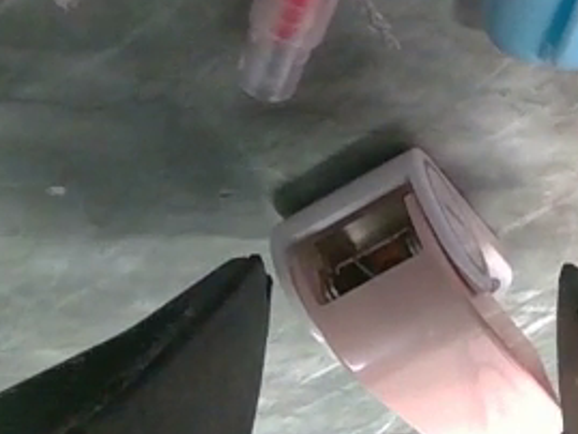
Camera-to-surface at (389, 35) range?
Answer:
Close to 128 mm.
Camera-to-surface at (26, 33) range?
Answer:
Close to 112 mm.
Camera-to-surface at (415, 198) range?
Answer:
Close to 146 mm.
Camera-to-surface at (207, 250) range?
Answer:
Close to 161 mm.
Camera-to-surface at (344, 125) range?
Answer:
Close to 143 mm.
Camera-to-surface at (37, 22) range?
Answer:
Close to 111 mm.
depth of the surface at (190, 106)
Answer:
Estimated at 130 mm.
